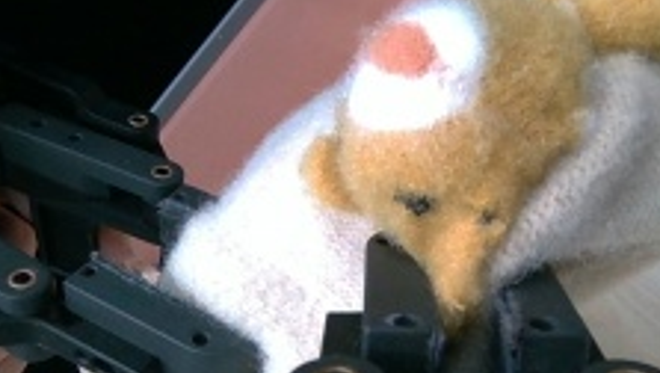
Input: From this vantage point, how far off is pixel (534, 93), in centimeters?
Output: Maybe 8.3 cm.
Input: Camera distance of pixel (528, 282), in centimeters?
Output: 8.7 cm.
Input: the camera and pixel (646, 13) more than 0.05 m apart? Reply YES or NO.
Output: YES
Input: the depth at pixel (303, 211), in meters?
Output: 0.116 m from the camera.
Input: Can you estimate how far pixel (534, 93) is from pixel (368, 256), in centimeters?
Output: Roughly 3.3 cm in a straight line.
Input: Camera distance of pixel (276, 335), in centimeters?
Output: I'd say 11.3 cm.
